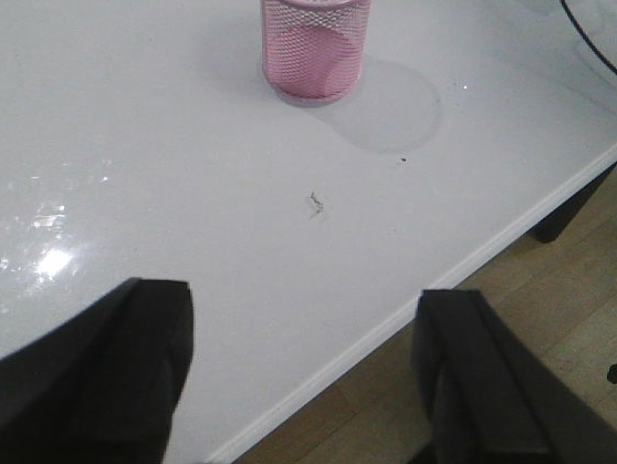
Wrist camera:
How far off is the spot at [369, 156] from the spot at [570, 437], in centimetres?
34.1
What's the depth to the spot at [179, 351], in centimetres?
10.4
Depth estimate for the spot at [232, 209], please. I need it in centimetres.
38.2
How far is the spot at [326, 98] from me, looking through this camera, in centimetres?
42.3
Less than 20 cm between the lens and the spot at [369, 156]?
No.
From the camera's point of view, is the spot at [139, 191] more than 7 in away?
Yes.
